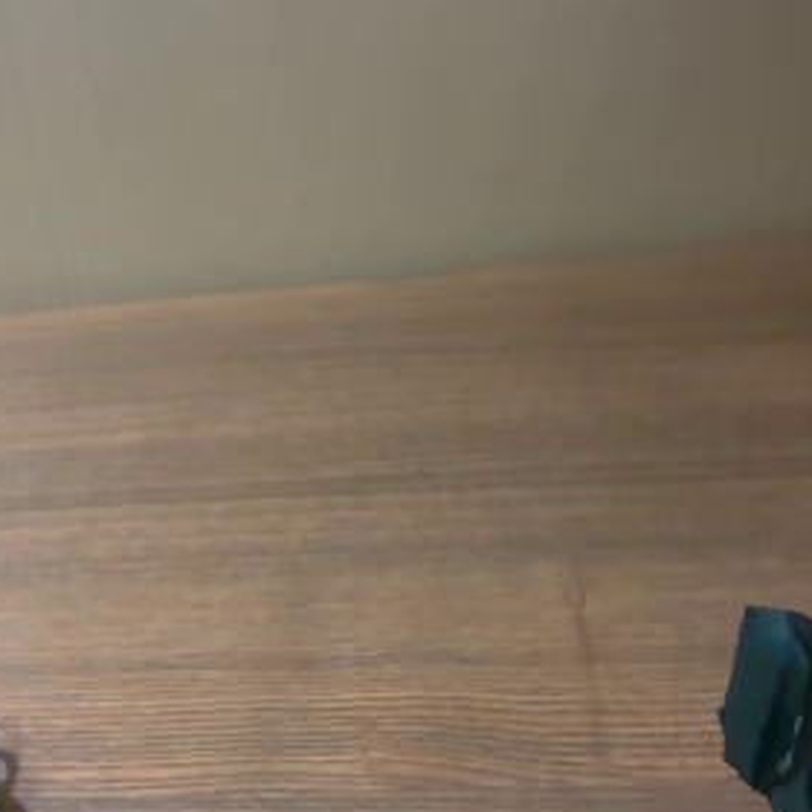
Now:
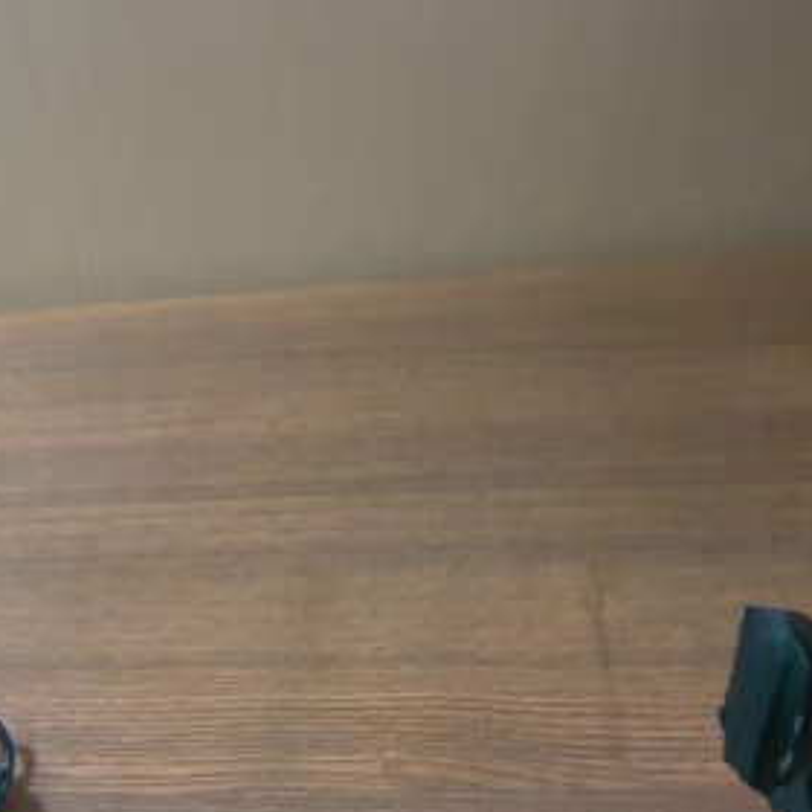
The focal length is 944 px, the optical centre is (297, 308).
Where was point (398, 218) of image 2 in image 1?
[382, 219]
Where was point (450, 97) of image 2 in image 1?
[432, 97]
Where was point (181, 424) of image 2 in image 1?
[165, 427]
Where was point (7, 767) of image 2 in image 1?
out of view
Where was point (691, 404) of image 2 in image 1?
[673, 401]
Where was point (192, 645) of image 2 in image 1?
[177, 647]
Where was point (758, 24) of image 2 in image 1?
[736, 23]
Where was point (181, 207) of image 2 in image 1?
[164, 209]
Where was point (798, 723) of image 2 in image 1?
on the gripper
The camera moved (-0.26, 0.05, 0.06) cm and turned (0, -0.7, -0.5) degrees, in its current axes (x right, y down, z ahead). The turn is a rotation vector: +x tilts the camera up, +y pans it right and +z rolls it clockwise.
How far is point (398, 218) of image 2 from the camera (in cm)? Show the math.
In image 1: (382, 219)
Lens distortion: small
Corrected for the turn = (382, 219) rotated by (0, 0.7, 0.5) degrees = (394, 220)
Disparity in x = 394 − 398 = -4 px, too small to triangulate
Depth ≈ 62.2 cm
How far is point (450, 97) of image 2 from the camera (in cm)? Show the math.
In image 1: (432, 97)
Lens distortion: small
Corrected for the turn = (432, 97) rotated by (0, 0.7, 0.5) degrees = (446, 98)
Disparity in x = 446 − 450 = -4 px, too small to triangulate
Depth ≈ 58.4 cm
